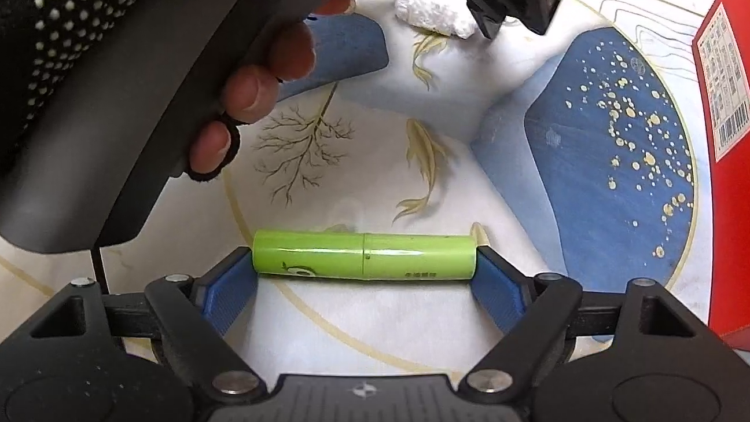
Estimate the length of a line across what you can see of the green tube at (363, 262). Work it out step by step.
Actual span ~ 1.6 cm
Endpoints: (363, 279), (364, 234)
Span in the image = sqrt((364 - 363)**2 + (279 - 234)**2) = 45 px
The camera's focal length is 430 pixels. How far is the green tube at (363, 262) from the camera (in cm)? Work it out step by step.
Distance = focal length * actual span / span in the image = 430 * 1.6 / 45 = 15.3 cm
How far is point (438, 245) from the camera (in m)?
0.14
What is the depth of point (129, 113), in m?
0.09
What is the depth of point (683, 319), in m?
0.07
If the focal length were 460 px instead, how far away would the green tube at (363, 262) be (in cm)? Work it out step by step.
Distance = focal length * actual span / span in the image = 460 * 1.6 / 45 = 16.4 cm
